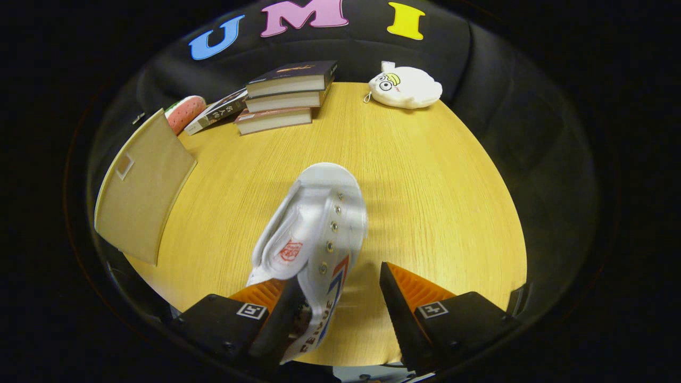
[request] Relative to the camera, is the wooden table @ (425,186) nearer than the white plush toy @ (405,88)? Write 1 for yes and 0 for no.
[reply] 1
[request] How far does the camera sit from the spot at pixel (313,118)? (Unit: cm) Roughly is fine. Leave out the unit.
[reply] 35
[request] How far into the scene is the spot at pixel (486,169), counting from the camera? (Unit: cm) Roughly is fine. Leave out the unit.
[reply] 25
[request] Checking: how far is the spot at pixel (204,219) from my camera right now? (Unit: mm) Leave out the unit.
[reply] 206
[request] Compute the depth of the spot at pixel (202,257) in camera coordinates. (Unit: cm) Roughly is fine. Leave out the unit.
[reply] 17
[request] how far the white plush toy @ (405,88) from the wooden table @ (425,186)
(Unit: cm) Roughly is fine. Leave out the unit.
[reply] 29
